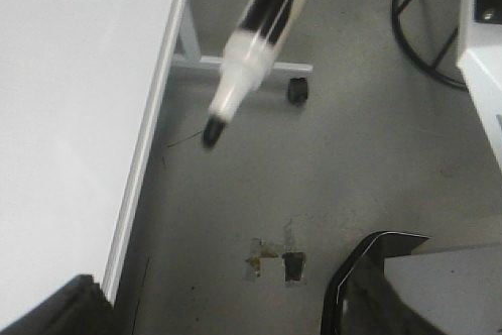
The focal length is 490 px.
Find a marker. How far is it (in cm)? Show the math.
Pixel: (253, 44)
Endpoints: (226, 45), (271, 68)
Size in pixels = sqrt((271 - 226)^2 + (68 - 45)^2) = 51 px
True size: about 1.4 cm
Distance from the camera = focal length * true size / size in pixels = 490 * 1.4 / 51 = 13.5 cm
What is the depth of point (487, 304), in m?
0.594
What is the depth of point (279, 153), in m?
1.179
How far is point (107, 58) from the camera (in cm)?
45.9
